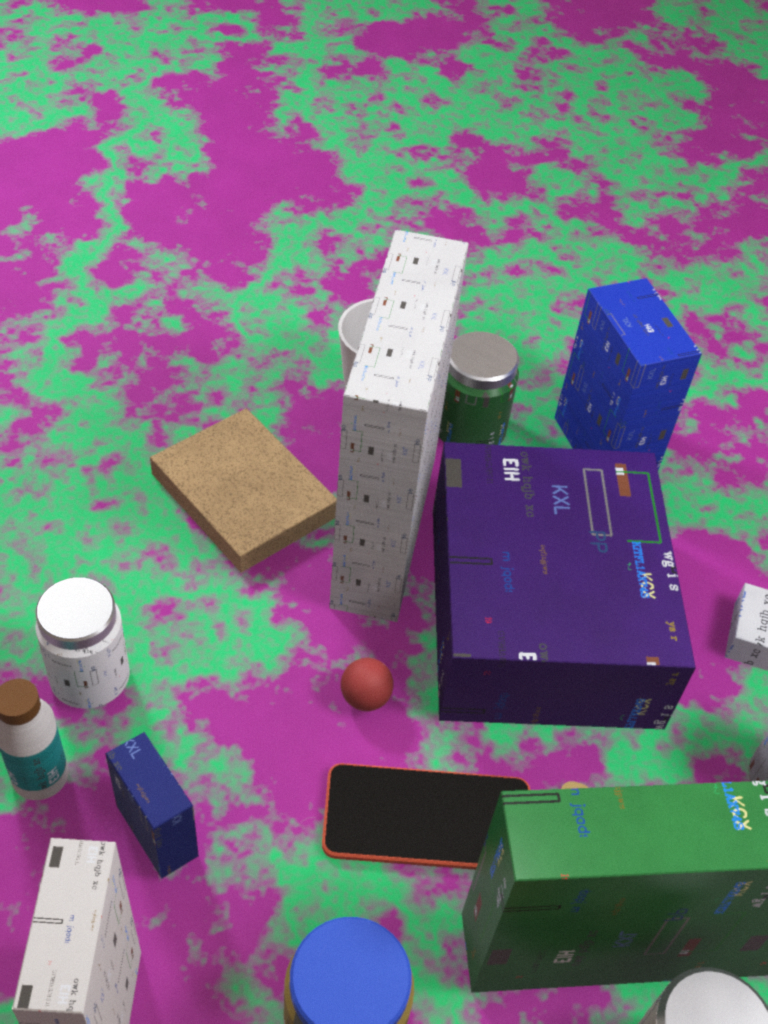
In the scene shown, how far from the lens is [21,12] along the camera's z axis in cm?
162.4

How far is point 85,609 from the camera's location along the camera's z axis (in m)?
0.90

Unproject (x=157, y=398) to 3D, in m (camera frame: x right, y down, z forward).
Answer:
(-0.223, -0.112, 1.182)

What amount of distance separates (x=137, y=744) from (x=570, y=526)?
38.9cm

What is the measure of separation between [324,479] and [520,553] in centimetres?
24.0

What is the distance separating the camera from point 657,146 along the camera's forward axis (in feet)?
5.02

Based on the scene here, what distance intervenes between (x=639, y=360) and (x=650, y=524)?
14.1 cm

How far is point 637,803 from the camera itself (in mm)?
725

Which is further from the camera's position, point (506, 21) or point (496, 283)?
point (506, 21)

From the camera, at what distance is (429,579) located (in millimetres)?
1065

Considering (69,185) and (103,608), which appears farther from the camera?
(69,185)

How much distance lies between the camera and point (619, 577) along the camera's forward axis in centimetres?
96.0

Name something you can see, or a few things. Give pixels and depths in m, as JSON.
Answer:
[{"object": "box", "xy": [626, 372], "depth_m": 1.042}, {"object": "jar", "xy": [479, 389], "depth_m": 1.099}]

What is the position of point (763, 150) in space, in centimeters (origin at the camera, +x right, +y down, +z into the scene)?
(48.7, -46.4, 154.1)

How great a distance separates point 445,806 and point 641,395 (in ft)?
1.29

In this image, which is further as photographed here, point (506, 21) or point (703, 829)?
point (506, 21)

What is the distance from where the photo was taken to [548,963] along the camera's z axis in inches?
31.60

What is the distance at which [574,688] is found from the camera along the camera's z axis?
0.93 meters
